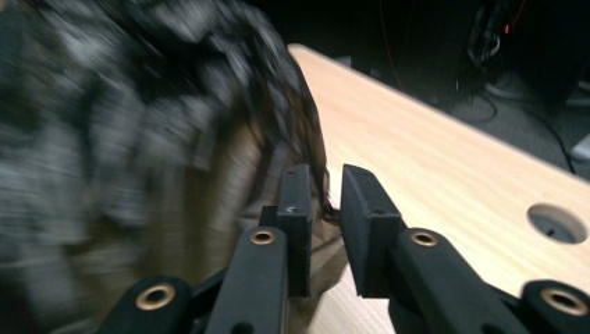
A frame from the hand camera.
Question: I'd like to know which is nearer the camera: the point at (312, 21) or the point at (425, 124).
Answer: the point at (425, 124)

Question: Checking: how far is the point at (333, 164) from my camera right now?
Answer: about 376 mm

Question: How far away does the point at (380, 113) sit from the point where this was shot?
Answer: about 454 mm

Question: Could you check which is nearer to the camera, the point at (569, 75) or the point at (489, 258)?
Answer: the point at (489, 258)

Question: depth of the point at (292, 41)
Answer: about 1412 mm

Question: Please estimate how far the point at (292, 41) lies from the point at (333, 164).
Answer: about 1192 mm

